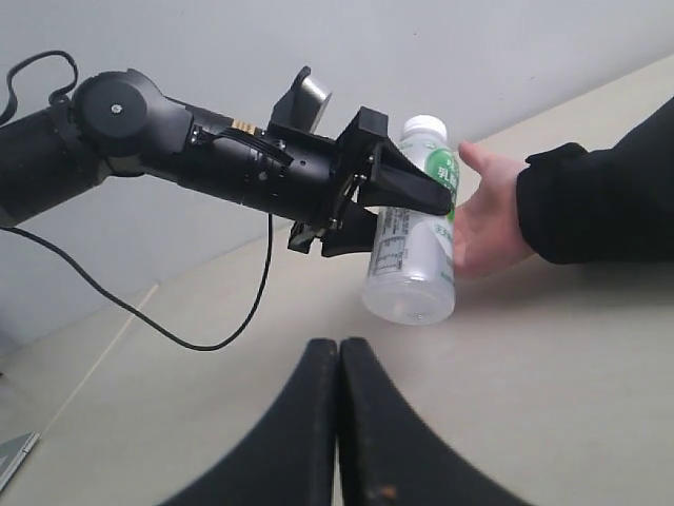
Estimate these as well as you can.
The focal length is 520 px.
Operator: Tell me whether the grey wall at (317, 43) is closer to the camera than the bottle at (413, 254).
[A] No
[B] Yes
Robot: [A] No
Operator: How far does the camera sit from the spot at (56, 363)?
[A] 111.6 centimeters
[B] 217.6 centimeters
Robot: [A] 111.6 centimeters
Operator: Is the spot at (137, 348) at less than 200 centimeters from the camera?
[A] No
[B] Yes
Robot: [B] Yes
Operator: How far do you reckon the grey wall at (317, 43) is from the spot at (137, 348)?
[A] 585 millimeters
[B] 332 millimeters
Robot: [A] 585 millimeters
